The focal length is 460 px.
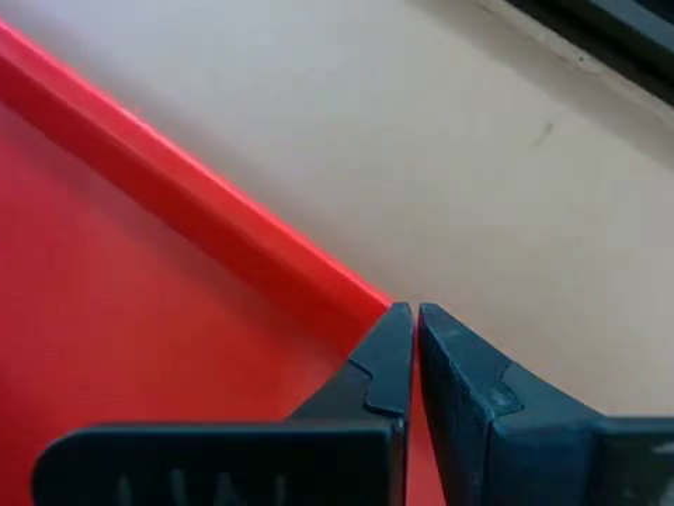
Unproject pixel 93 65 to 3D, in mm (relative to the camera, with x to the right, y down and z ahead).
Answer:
(-78, -61, 155)

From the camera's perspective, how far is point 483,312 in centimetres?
13.2

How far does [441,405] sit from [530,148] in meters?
0.09

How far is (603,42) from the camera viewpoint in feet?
0.41

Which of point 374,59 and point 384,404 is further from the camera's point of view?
point 374,59

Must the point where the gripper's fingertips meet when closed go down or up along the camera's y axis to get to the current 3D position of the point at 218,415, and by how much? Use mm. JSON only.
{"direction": "down", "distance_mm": 32}

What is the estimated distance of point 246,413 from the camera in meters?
0.14

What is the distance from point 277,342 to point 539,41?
124 mm

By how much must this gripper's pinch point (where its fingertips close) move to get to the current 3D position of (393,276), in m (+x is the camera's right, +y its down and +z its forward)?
(-0.004, -0.012, 0.029)

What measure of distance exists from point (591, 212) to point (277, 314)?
10.1 centimetres

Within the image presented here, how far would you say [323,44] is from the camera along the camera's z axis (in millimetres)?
144

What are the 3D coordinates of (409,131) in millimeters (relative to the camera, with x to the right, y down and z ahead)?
(22, -37, 139)

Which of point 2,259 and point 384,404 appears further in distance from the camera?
point 2,259

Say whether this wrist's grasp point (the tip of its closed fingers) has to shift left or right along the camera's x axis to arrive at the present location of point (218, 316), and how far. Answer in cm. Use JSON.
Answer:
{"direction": "left", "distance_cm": 5.8}

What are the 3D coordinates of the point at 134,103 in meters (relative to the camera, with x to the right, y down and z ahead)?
(-0.064, -0.048, 0.152)

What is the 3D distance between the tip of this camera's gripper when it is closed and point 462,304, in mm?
30

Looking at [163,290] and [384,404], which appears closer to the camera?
[384,404]

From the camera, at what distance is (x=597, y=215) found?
129 millimetres

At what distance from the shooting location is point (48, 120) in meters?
0.15

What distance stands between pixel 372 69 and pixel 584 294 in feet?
0.31

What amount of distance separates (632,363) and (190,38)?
0.555ft

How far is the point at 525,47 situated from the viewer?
0.445ft

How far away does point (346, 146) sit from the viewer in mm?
141

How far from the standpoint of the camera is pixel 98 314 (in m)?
0.15

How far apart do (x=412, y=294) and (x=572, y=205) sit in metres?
0.06
